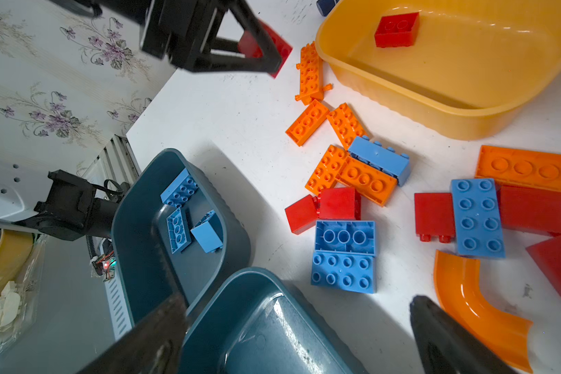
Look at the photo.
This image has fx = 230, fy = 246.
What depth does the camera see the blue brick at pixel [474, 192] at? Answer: approx. 20.7 centimeters
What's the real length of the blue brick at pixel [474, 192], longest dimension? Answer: approx. 6.3 centimeters
